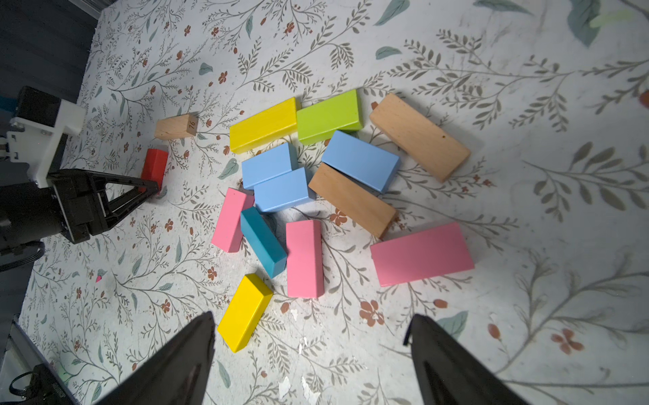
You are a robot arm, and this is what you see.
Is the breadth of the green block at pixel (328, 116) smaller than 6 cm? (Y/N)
Y

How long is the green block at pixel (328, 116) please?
6.1 cm

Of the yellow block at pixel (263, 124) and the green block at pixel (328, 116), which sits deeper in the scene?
the yellow block

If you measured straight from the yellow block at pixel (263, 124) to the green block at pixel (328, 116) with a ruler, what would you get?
7.5 cm

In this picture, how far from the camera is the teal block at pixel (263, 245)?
19.9 cm

